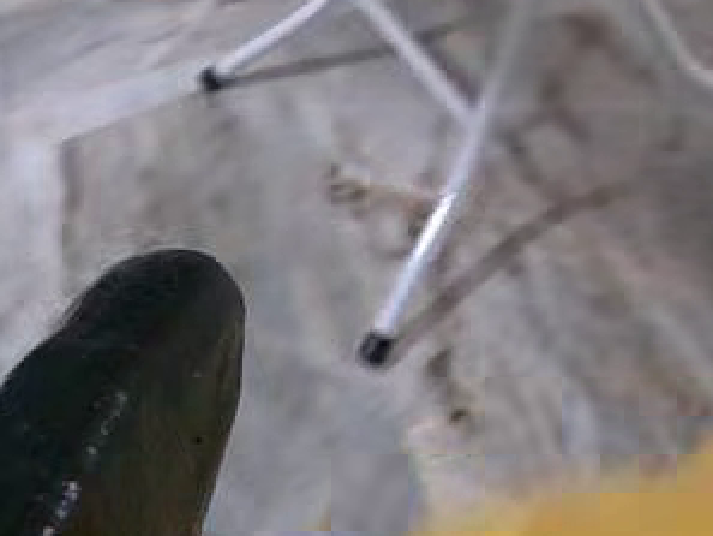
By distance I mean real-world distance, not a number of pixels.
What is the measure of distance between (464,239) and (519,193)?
0.262 feet

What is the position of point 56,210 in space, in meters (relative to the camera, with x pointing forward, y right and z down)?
(1.132, -0.326, -0.063)

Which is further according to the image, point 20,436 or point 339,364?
point 339,364

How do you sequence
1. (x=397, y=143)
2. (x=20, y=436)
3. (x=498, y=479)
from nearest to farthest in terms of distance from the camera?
(x=20, y=436) → (x=498, y=479) → (x=397, y=143)

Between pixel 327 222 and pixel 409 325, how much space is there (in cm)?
16.7

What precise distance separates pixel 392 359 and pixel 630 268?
246 mm

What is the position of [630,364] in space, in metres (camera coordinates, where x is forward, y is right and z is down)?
(0.871, 0.251, 0.089)

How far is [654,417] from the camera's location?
2.752ft

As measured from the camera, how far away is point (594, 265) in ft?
3.078

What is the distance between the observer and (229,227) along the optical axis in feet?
3.513

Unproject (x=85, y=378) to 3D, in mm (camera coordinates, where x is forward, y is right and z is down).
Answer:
(75, -19, 8)

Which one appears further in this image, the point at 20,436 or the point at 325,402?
the point at 325,402

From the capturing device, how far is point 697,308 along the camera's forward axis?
0.887 m

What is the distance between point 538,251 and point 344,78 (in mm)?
362

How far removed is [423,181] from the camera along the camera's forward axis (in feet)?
3.449

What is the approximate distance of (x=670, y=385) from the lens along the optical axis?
851mm

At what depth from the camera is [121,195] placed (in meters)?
1.128

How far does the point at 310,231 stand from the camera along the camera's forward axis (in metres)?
1.044

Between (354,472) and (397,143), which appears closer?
(354,472)

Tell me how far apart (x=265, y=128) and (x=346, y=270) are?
242mm

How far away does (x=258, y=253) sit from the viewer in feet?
3.410

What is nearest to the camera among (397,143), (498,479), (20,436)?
(20,436)

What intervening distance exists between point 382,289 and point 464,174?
0.148 meters
